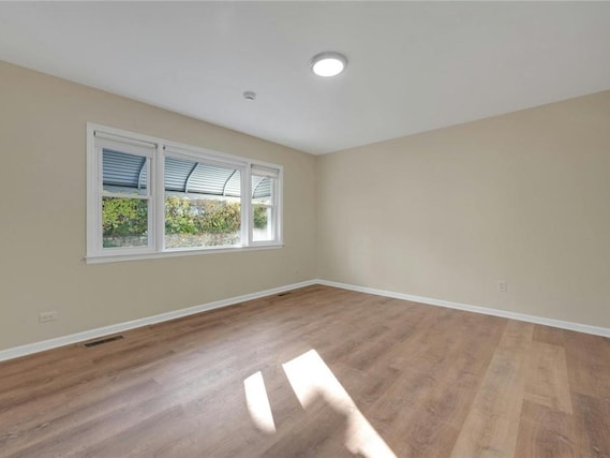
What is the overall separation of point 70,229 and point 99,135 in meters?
1.03

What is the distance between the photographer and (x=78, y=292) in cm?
276

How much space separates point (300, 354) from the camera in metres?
2.60

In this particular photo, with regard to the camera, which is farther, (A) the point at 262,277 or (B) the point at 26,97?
(A) the point at 262,277

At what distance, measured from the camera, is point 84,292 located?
9.15ft

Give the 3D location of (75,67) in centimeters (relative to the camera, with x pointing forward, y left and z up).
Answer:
(247, 211, 148)

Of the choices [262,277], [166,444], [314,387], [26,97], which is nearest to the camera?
[166,444]

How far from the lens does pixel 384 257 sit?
479cm

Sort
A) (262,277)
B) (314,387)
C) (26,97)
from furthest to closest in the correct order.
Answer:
1. (262,277)
2. (26,97)
3. (314,387)

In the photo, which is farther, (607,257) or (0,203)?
(607,257)

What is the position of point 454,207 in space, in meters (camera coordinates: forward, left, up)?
(4.11, -2.12, 0.30)

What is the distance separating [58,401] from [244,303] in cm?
251

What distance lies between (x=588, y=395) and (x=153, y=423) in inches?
115

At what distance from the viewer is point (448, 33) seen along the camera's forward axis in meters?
2.17

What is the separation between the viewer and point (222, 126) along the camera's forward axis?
397 centimetres

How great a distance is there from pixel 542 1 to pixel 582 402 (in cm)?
267

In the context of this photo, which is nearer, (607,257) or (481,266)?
(607,257)

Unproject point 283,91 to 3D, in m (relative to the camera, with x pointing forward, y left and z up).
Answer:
(3.00, 0.24, 1.47)

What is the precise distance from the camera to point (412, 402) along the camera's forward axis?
1.92m

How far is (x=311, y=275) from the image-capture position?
5655 mm

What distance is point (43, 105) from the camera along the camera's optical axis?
2.56 m

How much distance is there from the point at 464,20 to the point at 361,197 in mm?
3174

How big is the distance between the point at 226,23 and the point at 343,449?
2815mm
